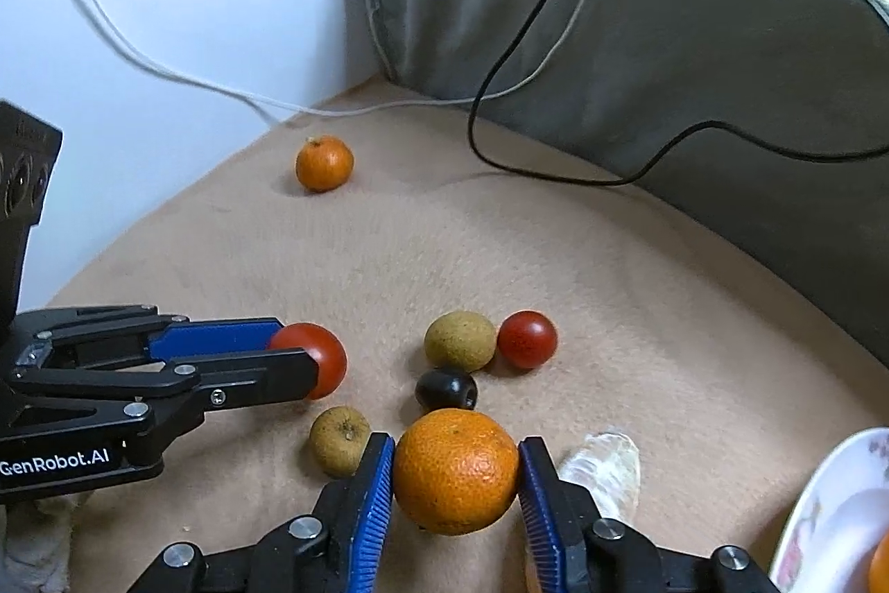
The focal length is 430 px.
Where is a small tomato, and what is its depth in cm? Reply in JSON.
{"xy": [526, 338], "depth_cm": 17.3}
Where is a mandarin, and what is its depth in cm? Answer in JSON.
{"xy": [457, 469], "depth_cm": 10.1}
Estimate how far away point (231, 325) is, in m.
0.157
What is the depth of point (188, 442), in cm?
17.1
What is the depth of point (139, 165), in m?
0.258
